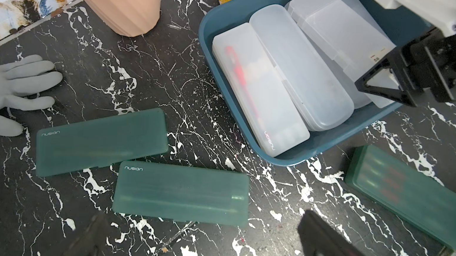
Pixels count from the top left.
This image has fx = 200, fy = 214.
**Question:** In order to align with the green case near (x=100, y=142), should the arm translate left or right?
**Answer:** left

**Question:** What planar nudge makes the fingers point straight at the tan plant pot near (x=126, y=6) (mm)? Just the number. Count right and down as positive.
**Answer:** -115, -84

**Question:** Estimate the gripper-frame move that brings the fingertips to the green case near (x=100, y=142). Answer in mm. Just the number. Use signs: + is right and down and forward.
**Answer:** -160, 91, 187

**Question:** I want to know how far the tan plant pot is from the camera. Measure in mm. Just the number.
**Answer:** 290

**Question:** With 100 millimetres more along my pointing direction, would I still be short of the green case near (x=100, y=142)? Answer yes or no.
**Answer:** Yes.

